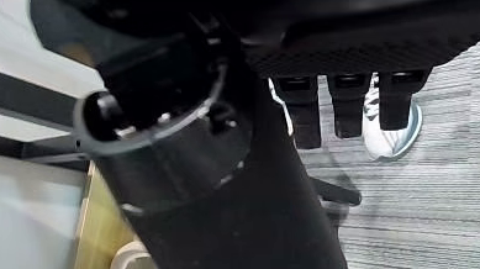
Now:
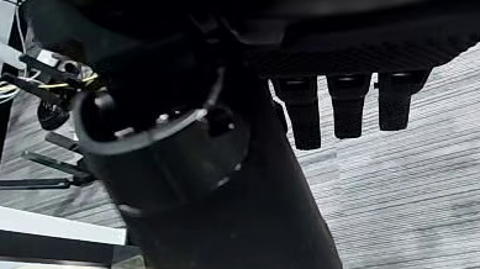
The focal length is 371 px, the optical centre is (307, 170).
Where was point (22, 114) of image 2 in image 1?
hidden
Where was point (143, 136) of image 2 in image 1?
on the gripper
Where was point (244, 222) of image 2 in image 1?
on the gripper
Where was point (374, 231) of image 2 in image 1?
out of view
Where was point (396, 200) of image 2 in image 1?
out of view
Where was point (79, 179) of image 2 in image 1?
hidden
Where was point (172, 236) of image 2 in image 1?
on the gripper
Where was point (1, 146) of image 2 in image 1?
hidden
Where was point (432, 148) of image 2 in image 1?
out of view
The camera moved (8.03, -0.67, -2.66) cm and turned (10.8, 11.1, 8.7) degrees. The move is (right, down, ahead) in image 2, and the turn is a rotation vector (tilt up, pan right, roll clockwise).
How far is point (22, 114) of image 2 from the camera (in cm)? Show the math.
Match in image 1: hidden, so can't triangulate
Estimated depth: about 124.6 cm
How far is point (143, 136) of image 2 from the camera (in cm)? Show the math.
Match in image 1: it moves with the camera, so can't triangulate
Estimated depth: about 6.8 cm
